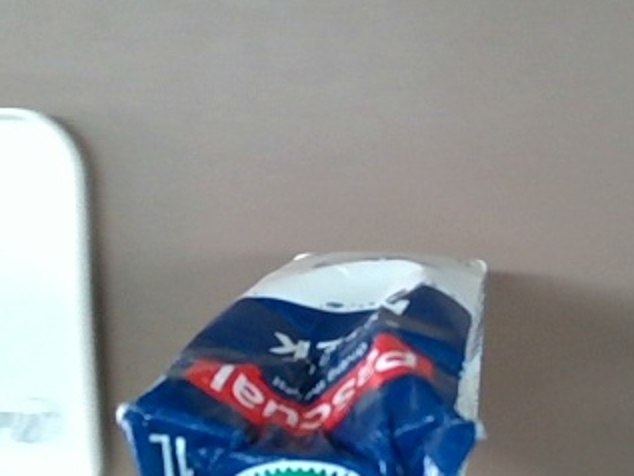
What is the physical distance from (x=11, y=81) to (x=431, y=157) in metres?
0.22

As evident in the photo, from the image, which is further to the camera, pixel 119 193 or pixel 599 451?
pixel 119 193

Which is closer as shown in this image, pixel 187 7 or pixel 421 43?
pixel 421 43

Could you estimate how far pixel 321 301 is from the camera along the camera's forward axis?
162 millimetres

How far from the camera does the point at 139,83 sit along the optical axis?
40.4cm

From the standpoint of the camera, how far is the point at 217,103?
395 millimetres

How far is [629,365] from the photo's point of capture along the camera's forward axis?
35.8cm

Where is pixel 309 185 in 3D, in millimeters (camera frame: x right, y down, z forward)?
(-3, -25, 387)

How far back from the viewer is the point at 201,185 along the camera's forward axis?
0.40 m

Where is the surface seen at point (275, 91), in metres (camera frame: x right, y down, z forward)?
(-0.020, -0.071, 0.387)

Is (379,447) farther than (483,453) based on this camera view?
No

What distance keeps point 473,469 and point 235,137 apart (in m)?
0.21

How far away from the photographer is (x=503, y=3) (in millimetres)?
356

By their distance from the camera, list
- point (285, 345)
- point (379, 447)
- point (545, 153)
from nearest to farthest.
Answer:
point (379, 447) → point (285, 345) → point (545, 153)

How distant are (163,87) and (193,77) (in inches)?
0.66

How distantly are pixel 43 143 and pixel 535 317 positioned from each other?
0.27 m

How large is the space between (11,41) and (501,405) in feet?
1.02

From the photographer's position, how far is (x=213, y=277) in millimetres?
405

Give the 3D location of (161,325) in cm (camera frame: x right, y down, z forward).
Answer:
(-8.2, 4.7, 41.5)

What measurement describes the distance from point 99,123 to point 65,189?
39 millimetres

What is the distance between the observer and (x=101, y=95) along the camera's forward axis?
40.9 centimetres

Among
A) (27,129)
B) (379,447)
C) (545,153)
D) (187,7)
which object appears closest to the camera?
(379,447)

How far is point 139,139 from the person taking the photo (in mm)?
407
